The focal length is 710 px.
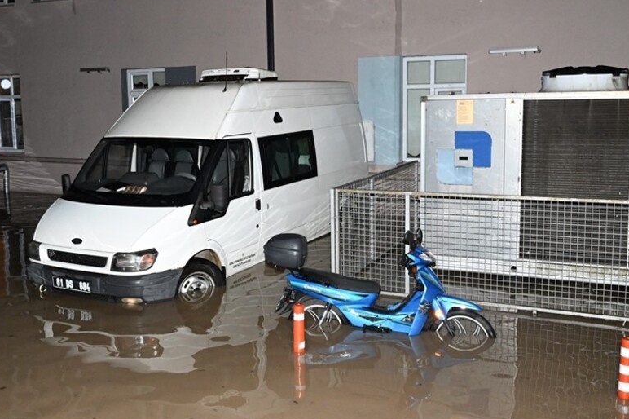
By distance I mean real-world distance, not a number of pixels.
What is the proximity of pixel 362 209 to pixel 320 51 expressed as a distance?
5.74 meters

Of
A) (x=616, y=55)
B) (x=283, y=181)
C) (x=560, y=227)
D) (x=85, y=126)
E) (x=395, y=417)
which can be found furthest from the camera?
(x=85, y=126)

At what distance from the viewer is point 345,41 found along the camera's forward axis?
13.1 metres

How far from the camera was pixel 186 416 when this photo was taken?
5.21 metres

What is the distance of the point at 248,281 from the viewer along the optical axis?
8.83 metres

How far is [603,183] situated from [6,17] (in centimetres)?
1455

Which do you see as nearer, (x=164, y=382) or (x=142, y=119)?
(x=164, y=382)

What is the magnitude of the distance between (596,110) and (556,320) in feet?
7.74

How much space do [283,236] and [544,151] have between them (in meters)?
3.33

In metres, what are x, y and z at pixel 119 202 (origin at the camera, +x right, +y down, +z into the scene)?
(-2.17, -0.08, 7.82)

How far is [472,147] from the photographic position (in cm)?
855

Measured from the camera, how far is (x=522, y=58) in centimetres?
1171

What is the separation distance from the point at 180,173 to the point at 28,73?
405 inches

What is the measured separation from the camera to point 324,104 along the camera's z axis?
33.8ft

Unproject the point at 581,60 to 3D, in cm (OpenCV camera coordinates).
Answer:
(419, -234, 1140)

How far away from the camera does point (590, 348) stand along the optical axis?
259 inches

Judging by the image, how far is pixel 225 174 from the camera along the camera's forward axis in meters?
8.31

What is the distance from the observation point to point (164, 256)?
7404 mm

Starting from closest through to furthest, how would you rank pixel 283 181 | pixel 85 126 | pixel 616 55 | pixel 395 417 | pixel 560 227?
1. pixel 395 417
2. pixel 560 227
3. pixel 283 181
4. pixel 616 55
5. pixel 85 126

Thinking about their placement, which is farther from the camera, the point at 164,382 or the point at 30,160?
the point at 30,160

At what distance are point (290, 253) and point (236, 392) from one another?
161cm

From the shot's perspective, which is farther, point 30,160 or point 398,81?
point 30,160

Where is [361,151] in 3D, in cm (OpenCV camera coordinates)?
(73, -93, 1131)
